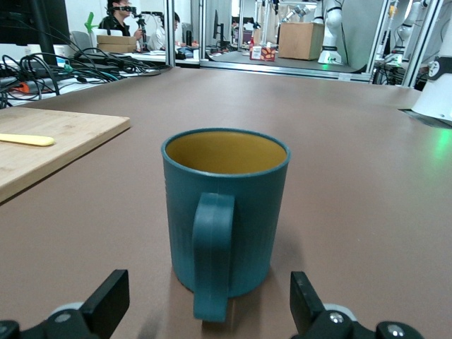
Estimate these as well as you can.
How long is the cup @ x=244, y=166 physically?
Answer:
I'd guess 11.9cm.
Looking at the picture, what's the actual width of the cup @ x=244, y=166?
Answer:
The cup @ x=244, y=166: about 6.9cm.
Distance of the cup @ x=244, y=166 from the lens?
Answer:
That's 21.1cm.
